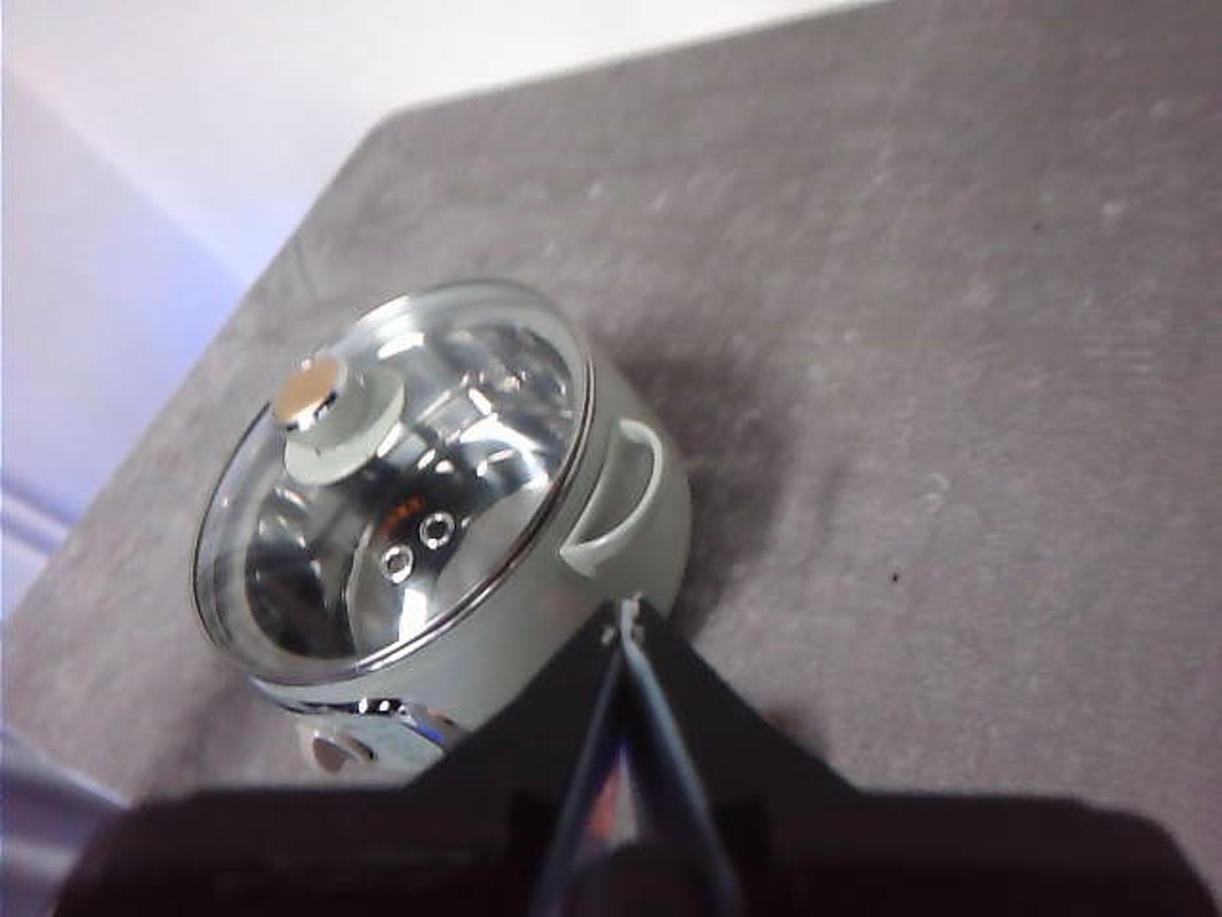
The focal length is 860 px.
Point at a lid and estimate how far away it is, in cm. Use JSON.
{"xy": [405, 463], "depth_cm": 52.1}
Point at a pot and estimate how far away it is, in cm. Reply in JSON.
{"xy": [455, 478], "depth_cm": 54.2}
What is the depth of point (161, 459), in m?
0.832
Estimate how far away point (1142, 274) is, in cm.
45.6
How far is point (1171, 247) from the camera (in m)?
0.457
